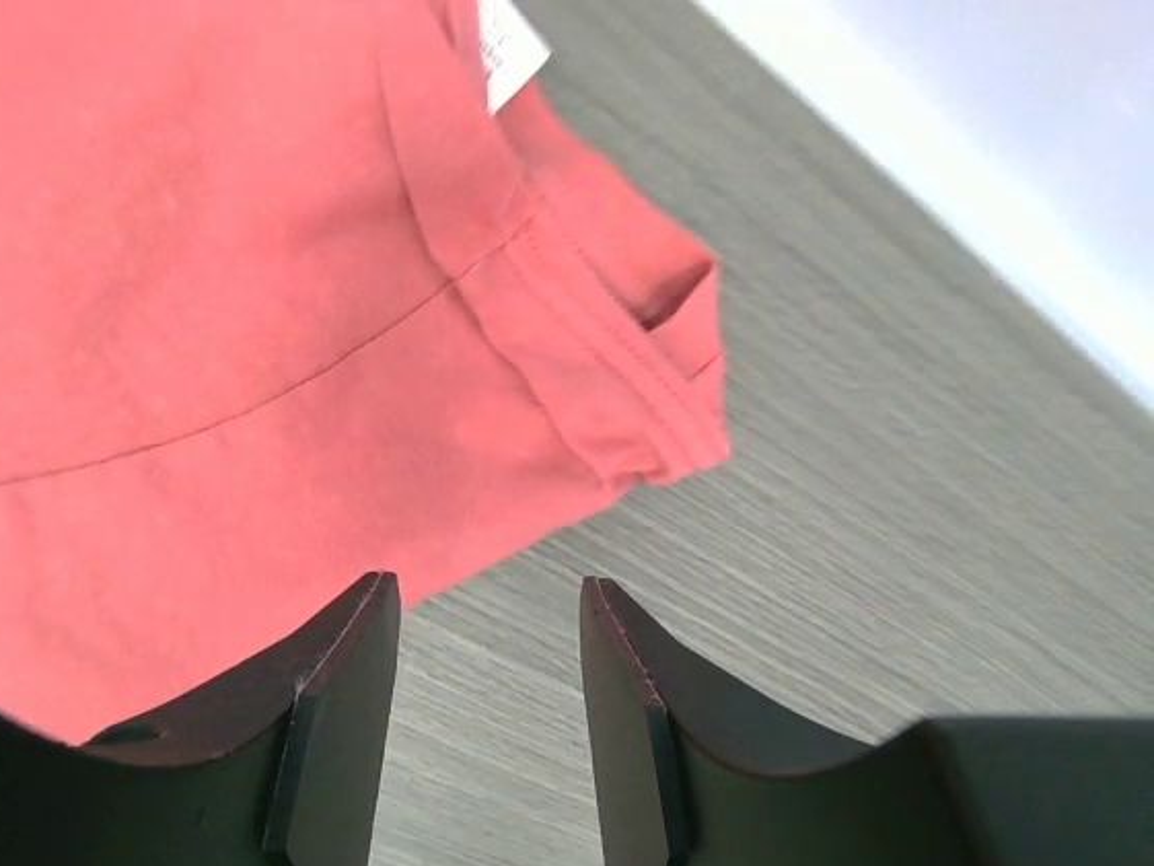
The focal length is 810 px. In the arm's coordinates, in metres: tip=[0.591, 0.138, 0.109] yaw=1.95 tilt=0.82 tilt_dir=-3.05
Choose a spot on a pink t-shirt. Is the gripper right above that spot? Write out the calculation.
Pink t-shirt: at (229, 319)
Spot straight below the gripper: (399, 526)
Offset right in the image ≈ -0.046 m
Offset up in the image ≈ 0.057 m
Image right, in the arm's axes = (cos(yaw), sin(yaw)) = (cos(1.95), sin(1.95)) = (-0.370, 0.929)
Image up, in the arm's axes = (-sin(yaw), cos(yaw)) = (-0.929, -0.370)
Move = offset right · image right + offset up · image up = -0.046 · (-0.370, 0.929) + 0.057 · (-0.929, -0.370) = (-0.036, -0.064) m
New position = tip + move = (0.591, 0.138) + (-0.036, -0.064) = (0.555, 0.074) m
Distance to move = √((-0.036)² + (-0.064)²) = 0.073 m
Lined up (within 0.02 m)? 0.073 ≥ 0.02, so no
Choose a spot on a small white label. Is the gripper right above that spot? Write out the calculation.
Small white label: at (517, 52)
Spot straight below the gripper: (399, 526)
Offset right in the image ≈ 0.031 m
Offset up in the image ≈ 0.133 m
Image right, in the arm's axes = (cos(yaw), sin(yaw)) = (cos(1.95), sin(1.95)) = (-0.370, 0.929)
Image up, in the arm's axes = (-sin(yaw), cos(yaw)) = (-0.929, -0.370)
Move = offset right · image right + offset up · image up = 0.031 · (-0.370, 0.929) + 0.133 · (-0.929, -0.370) = (-0.135, -0.020) m
New position = tip + move = (0.591, 0.138) + (-0.135, -0.020) = (0.456, 0.118) m
Distance to move = √((-0.135)² + (-0.020)²) = 0.136 m
Lined up (within 0.02 m)? 0.136 ≥ 0.02, so no
